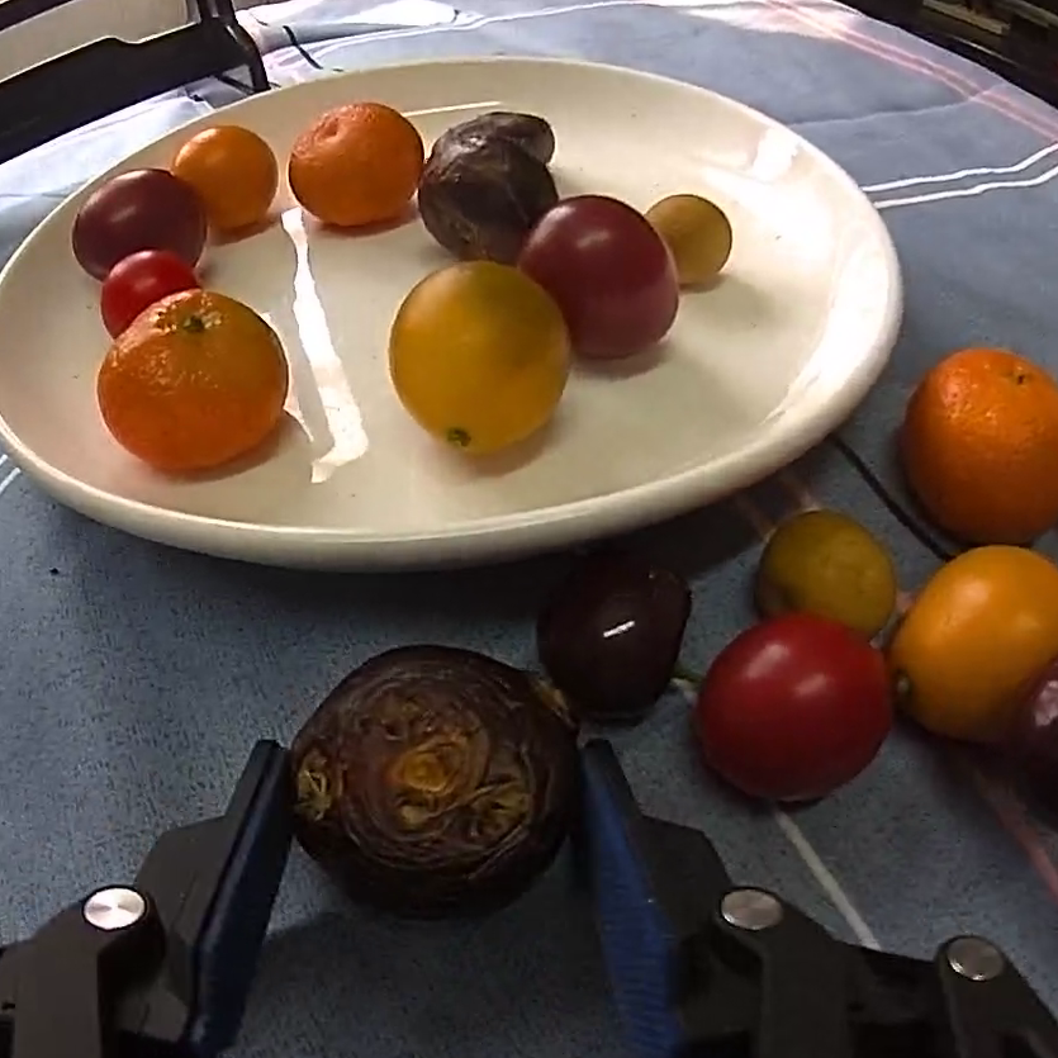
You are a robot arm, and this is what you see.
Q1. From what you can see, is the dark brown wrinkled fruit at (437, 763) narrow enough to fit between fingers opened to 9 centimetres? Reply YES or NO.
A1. YES

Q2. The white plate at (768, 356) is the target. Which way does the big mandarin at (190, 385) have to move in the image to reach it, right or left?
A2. Right

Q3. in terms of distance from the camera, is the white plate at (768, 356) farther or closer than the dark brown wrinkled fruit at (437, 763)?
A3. Farther

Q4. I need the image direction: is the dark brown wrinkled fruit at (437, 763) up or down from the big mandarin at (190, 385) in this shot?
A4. Down

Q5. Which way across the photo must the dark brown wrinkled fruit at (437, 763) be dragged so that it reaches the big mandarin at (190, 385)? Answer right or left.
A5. Left

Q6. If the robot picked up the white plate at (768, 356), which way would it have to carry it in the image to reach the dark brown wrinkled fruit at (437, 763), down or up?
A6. Down

